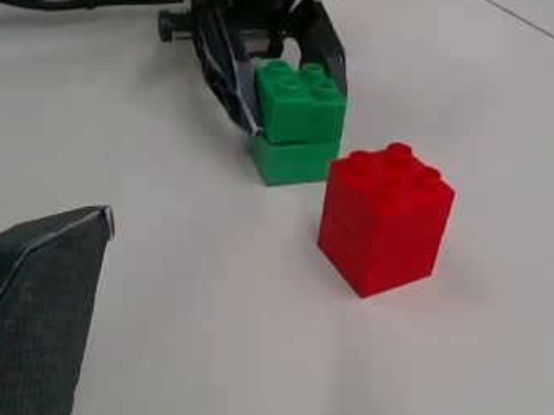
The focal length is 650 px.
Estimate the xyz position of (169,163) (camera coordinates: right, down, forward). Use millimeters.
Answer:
(-45, -19, 276)

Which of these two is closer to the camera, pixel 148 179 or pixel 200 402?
pixel 200 402

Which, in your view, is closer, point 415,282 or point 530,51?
point 415,282

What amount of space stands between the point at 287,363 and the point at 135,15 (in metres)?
0.275

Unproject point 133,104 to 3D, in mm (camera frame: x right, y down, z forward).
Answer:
(-68, -50, 312)

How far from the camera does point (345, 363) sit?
197mm

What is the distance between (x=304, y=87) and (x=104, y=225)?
0.173 m

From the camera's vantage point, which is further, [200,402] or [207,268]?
[207,268]

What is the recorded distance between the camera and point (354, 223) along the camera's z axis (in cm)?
21.5

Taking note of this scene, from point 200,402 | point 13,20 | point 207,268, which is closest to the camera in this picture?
point 200,402

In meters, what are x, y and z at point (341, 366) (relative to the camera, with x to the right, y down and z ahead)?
(0.020, 0.047, 0.195)

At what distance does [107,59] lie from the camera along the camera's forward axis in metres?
0.347

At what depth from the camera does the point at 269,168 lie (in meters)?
0.263

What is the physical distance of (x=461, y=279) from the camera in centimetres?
23.1

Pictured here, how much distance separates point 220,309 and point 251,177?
0.076m

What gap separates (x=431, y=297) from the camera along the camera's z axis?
0.222 metres

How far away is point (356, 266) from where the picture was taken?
0.718ft

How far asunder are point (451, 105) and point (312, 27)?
9.3 cm

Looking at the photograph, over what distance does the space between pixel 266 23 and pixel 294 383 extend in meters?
0.181

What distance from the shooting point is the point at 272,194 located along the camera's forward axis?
26.4cm

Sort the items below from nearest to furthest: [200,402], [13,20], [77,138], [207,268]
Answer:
1. [200,402]
2. [207,268]
3. [77,138]
4. [13,20]

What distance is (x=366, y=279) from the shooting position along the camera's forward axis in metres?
0.216
